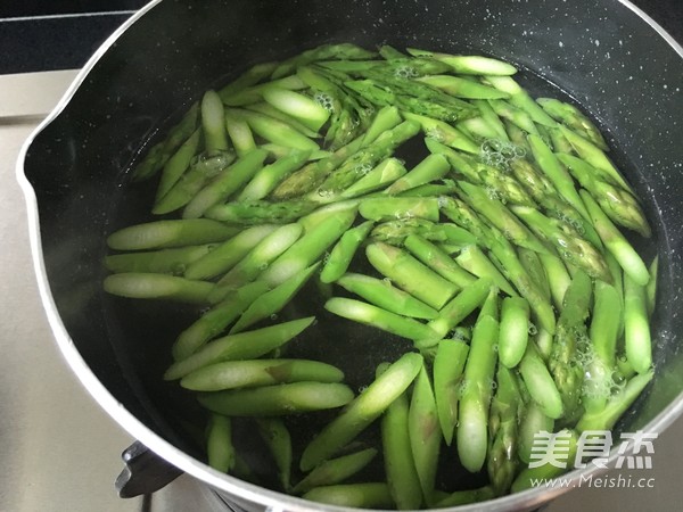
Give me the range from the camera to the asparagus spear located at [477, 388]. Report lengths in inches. 11.8 inches.
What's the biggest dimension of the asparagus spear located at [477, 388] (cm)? I'd say 5.2 centimeters.
